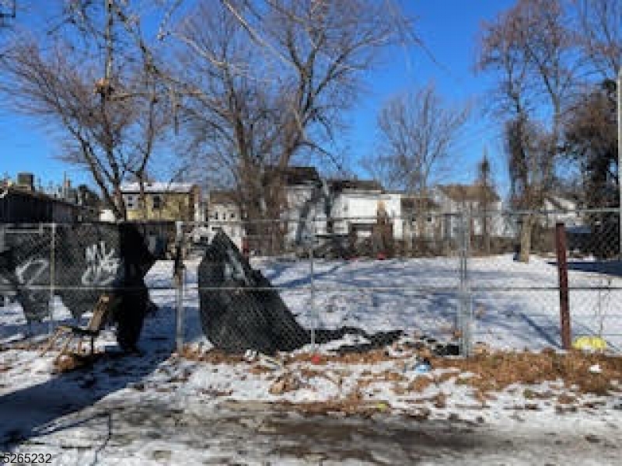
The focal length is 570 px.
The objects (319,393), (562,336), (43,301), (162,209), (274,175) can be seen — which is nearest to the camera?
(319,393)

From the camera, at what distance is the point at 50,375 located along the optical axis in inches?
269

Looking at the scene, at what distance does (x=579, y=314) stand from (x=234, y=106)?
10.4 metres

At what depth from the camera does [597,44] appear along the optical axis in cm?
2662

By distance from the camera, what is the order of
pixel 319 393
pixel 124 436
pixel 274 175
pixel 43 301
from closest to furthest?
pixel 124 436 < pixel 319 393 < pixel 43 301 < pixel 274 175

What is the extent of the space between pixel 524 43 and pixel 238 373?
27.3 m

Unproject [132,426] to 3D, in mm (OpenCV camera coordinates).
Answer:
(-1614, 1748, 5141)

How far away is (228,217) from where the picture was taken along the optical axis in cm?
4444

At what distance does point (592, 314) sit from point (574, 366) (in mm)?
4175

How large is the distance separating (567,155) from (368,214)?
2141 cm

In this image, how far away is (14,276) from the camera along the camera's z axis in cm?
897

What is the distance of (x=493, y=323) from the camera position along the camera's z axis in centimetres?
952

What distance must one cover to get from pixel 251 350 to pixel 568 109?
84.4ft

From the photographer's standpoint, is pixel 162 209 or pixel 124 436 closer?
pixel 124 436

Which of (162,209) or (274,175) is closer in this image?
(274,175)

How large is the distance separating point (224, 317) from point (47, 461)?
3.75 metres

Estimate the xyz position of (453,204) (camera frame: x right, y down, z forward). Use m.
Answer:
(13.17, -2.62, 52.47)

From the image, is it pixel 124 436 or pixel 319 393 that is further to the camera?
pixel 319 393

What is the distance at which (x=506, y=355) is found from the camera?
7.20 m

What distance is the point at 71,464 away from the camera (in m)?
4.26

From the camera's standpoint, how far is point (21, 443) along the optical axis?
4.70 meters

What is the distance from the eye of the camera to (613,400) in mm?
5723

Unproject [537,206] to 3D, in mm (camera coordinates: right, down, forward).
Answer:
(11678, -1382, 29281)
